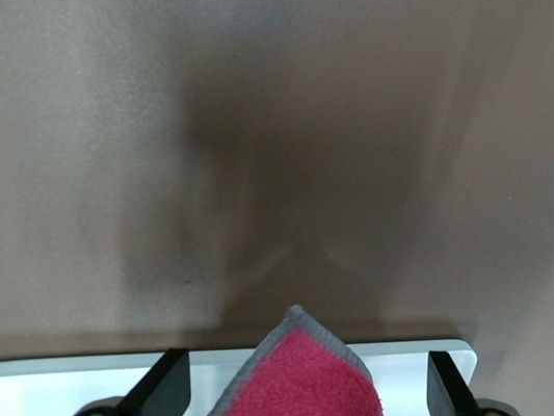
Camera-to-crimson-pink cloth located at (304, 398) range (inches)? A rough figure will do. 5
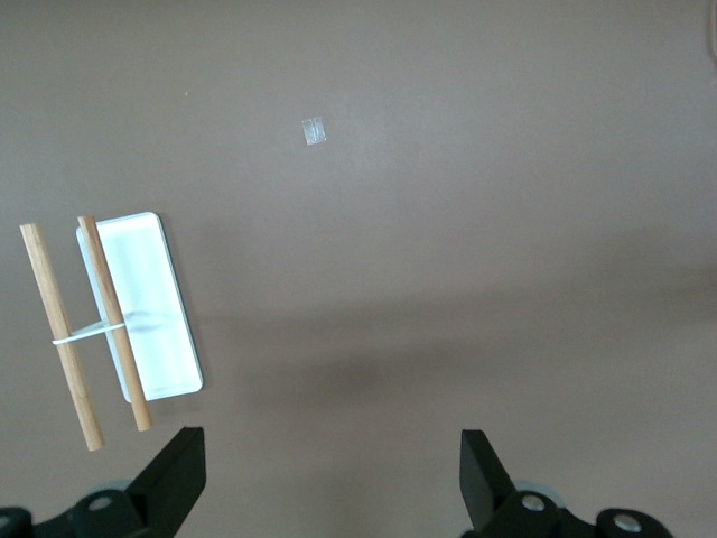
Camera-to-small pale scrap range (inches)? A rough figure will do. 21
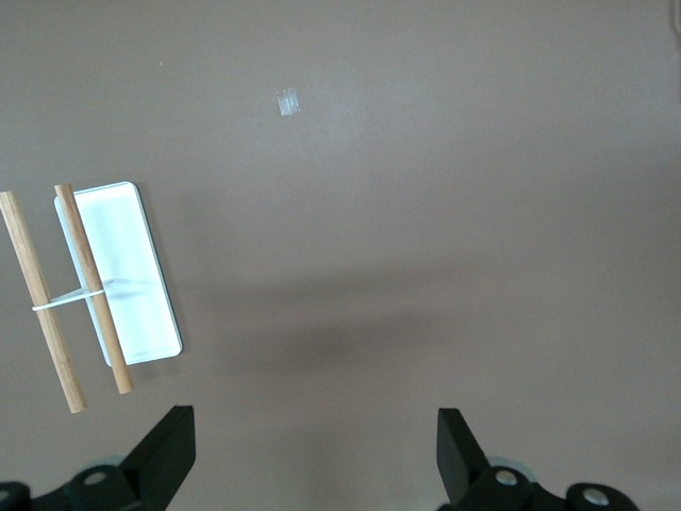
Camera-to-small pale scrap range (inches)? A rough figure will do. 20
